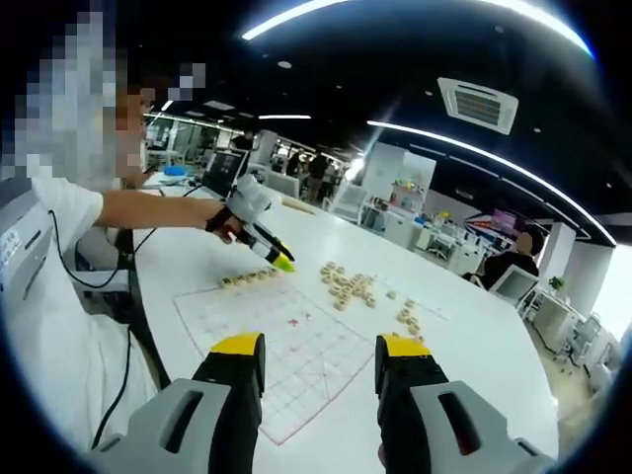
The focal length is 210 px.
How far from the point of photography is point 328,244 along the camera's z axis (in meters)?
0.812

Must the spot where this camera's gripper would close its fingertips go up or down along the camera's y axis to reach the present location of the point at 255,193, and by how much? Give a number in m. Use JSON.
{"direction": "up", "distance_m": 0.138}

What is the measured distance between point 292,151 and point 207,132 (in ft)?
8.488

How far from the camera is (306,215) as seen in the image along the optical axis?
118.2 centimetres

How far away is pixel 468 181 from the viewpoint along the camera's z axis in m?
4.306

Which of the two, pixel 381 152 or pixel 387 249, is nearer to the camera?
pixel 387 249

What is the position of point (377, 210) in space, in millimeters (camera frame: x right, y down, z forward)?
(1039, -511, 3628)

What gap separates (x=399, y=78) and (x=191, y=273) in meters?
2.960

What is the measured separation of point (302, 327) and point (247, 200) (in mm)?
243

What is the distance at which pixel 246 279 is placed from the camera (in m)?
0.411

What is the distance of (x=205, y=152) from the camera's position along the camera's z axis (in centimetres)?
471.3

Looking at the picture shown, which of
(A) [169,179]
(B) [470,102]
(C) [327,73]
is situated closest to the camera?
(A) [169,179]

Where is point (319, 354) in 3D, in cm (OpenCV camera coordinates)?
(-0.1, 17.8, 28.9)

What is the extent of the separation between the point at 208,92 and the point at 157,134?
6.172ft

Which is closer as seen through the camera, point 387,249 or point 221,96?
point 387,249

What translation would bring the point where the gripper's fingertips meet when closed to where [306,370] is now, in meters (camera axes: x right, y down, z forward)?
(-0.030, 0.129, 0.122)

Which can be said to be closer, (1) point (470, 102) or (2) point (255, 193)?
(2) point (255, 193)

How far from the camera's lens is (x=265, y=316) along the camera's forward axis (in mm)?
334

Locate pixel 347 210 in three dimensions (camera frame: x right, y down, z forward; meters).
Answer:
(0.412, -0.431, 3.122)

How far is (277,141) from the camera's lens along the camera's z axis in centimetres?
503.8

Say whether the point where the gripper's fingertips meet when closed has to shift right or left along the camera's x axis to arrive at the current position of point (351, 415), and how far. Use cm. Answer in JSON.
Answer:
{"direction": "right", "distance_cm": 2.8}

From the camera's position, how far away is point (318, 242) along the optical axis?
79.8 centimetres

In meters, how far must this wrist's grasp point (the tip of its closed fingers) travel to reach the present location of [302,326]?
0.238

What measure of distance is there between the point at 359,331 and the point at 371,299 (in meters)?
0.122

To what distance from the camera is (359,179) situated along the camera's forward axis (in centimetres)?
492.4

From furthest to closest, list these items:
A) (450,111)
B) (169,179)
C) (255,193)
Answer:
(450,111)
(169,179)
(255,193)

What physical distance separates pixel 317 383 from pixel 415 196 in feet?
13.810
